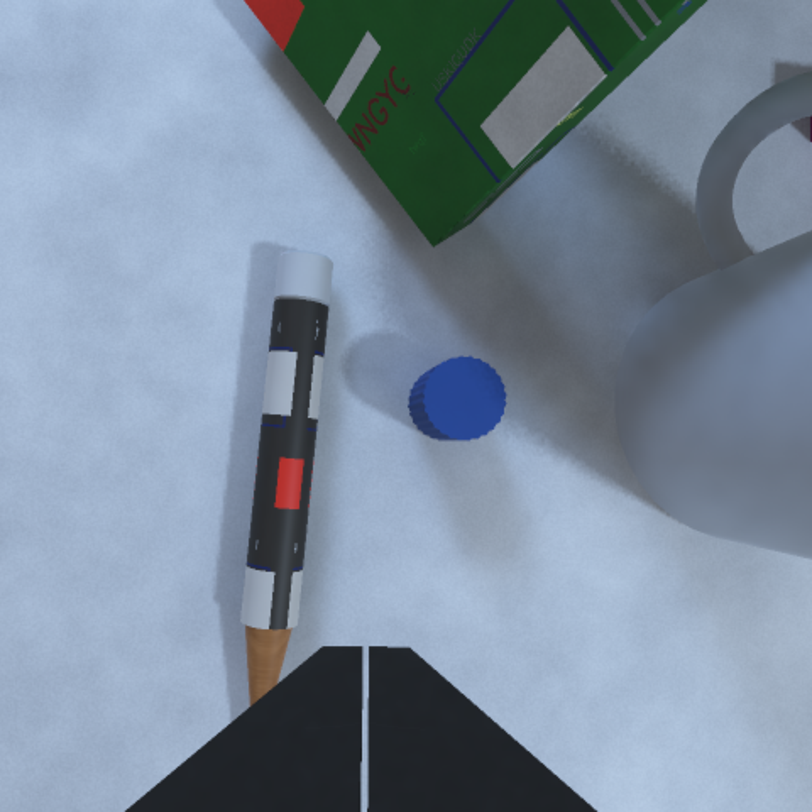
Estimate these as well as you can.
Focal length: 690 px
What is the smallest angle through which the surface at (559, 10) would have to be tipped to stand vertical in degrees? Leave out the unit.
29
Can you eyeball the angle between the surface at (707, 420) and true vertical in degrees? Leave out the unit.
0
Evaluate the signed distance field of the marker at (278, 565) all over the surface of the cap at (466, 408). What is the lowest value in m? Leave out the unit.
0.028
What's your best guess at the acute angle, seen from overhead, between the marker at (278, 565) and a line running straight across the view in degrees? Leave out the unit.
85
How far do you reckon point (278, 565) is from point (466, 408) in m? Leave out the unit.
0.071
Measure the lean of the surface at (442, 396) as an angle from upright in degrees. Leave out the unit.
90
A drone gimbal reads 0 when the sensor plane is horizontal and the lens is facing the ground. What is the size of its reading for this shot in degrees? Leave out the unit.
9
